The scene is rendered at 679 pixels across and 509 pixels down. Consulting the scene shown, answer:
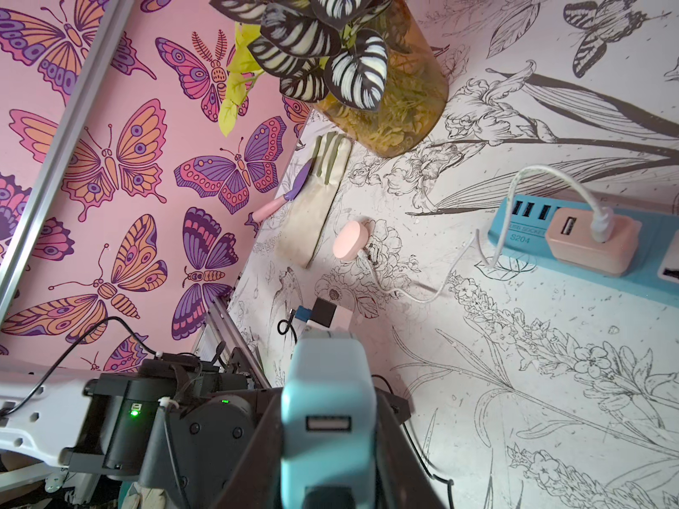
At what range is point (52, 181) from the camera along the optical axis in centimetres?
49.7

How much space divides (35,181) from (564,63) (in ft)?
2.720

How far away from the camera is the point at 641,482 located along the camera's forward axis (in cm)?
19.7

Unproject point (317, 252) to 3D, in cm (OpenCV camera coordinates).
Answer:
(-4.1, -0.5, 50.7)

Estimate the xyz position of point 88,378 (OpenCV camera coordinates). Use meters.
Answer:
(-0.204, 0.094, 0.225)

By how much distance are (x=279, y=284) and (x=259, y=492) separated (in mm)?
512

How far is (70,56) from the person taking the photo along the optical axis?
0.488 meters

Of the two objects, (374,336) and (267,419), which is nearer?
(267,419)

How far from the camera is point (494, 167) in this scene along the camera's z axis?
326mm

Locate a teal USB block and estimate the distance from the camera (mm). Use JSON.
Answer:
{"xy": [326, 378], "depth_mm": 78}

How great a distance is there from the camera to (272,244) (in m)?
0.630

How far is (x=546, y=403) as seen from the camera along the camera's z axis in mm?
239

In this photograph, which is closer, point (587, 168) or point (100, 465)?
point (100, 465)

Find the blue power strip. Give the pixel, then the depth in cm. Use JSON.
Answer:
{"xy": [650, 282], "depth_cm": 19.7}

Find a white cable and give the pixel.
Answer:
[412, 297]

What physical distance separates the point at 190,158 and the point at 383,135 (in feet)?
1.548

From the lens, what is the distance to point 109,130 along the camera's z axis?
1.782 feet

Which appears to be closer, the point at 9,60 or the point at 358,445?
the point at 358,445

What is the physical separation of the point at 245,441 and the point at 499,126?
0.381 metres

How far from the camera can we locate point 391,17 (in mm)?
317
